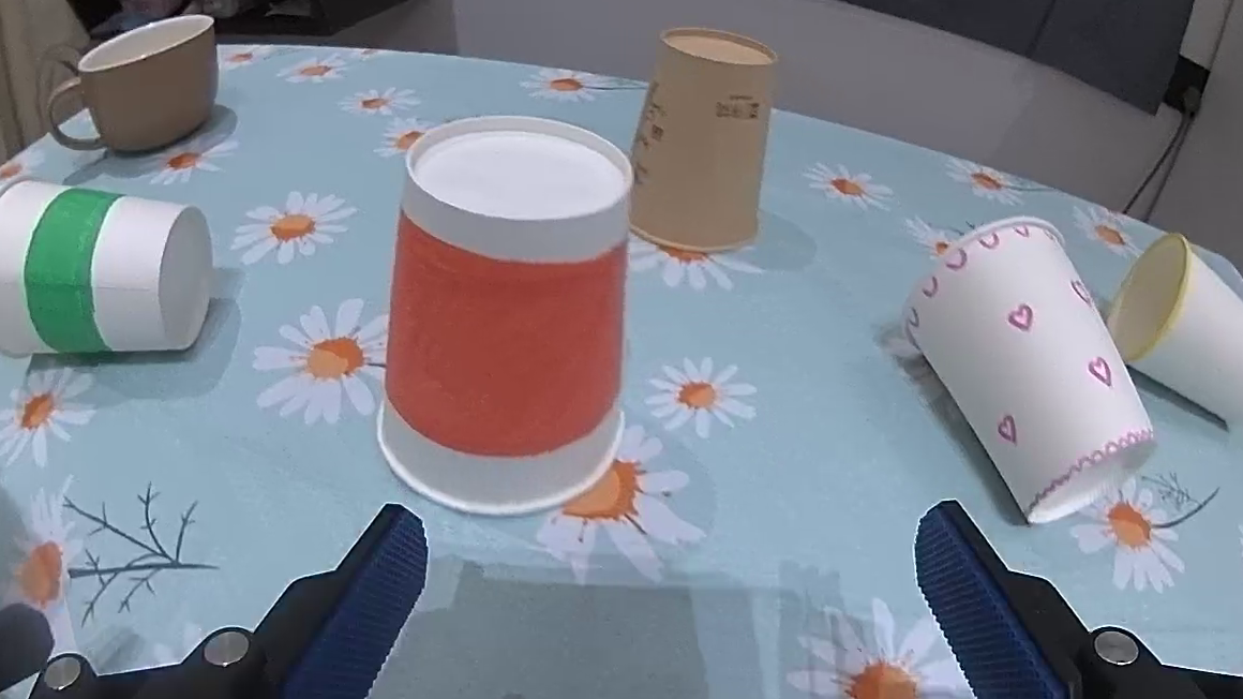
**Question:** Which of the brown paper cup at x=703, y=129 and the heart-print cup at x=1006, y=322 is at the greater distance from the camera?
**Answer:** The brown paper cup

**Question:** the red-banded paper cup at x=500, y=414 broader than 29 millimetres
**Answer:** Yes

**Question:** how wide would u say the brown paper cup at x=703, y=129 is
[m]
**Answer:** 0.056 metres

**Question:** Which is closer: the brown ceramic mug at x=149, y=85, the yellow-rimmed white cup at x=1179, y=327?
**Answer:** The yellow-rimmed white cup

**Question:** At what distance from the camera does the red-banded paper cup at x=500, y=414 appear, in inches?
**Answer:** 6.2 inches

